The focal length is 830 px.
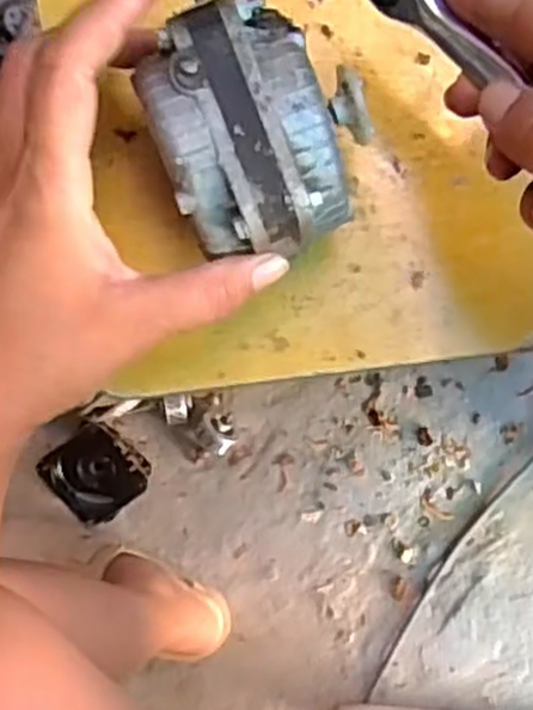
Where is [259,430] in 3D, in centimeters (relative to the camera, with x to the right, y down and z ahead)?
(-0.6, 7.7, 81.0)

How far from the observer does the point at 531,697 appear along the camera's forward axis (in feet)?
2.48

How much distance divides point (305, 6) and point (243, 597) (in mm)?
562

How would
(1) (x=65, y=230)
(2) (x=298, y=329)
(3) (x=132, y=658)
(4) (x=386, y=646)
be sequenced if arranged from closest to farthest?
(1) (x=65, y=230) < (2) (x=298, y=329) < (3) (x=132, y=658) < (4) (x=386, y=646)

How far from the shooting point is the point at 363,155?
37.8cm

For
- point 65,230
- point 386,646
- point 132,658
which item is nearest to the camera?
point 65,230

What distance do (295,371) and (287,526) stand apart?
442 mm

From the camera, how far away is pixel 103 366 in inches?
12.22

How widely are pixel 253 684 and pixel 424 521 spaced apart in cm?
23.6

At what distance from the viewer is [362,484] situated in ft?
2.59

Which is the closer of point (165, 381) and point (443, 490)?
point (165, 381)

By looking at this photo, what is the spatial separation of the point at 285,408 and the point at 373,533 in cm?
15.0

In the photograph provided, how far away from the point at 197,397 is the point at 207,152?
51.2 centimetres

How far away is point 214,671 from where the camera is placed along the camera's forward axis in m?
0.79

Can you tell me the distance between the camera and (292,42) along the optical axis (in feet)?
1.01

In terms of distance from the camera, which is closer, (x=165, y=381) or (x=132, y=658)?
(x=165, y=381)

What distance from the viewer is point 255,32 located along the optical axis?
30.9 cm

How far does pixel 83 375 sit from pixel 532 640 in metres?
0.62

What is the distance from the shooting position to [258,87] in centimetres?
30.4

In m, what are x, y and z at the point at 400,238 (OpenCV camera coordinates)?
(0.061, -0.050, 0.379)

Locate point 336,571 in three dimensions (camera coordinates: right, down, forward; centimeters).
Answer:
(6.8, 21.3, 78.4)

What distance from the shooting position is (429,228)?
1.268 feet

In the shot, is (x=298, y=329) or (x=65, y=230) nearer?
(x=65, y=230)
